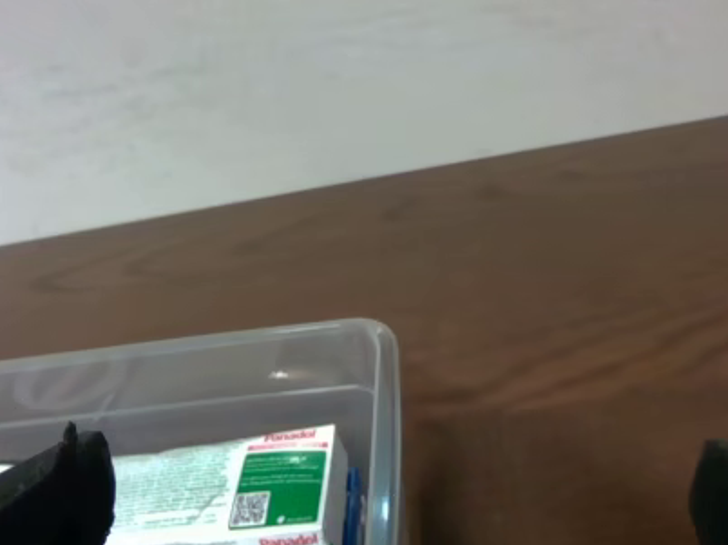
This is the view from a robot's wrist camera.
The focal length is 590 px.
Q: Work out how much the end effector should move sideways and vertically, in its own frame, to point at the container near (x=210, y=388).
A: 0.087 m left and 0.089 m down.
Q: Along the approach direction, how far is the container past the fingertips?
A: Around 0.148 m.
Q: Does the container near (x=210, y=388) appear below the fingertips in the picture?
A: No.
